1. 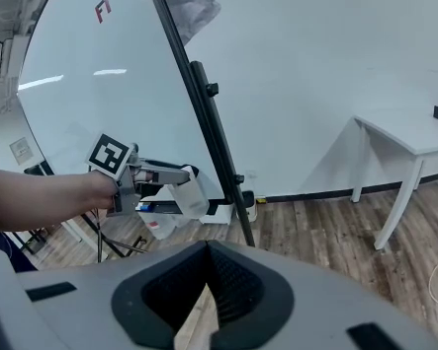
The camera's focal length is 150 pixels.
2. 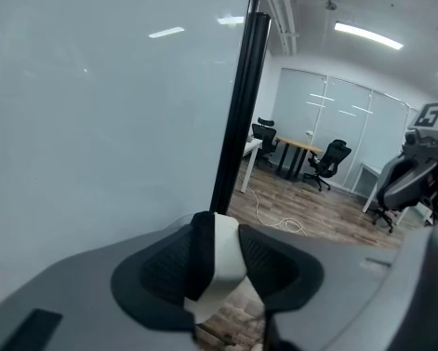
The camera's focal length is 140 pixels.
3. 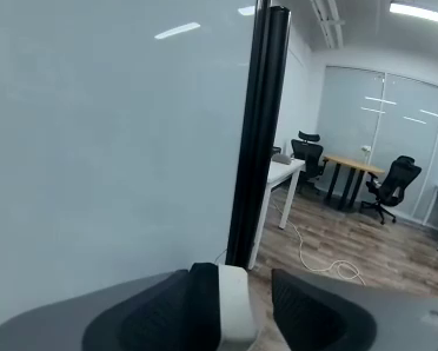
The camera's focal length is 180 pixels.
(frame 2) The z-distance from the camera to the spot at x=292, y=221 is 1667 mm.
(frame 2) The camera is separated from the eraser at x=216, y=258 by 90 mm.
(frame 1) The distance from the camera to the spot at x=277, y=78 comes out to 907 mm.
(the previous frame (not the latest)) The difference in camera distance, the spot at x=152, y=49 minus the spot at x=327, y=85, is -2360 mm.
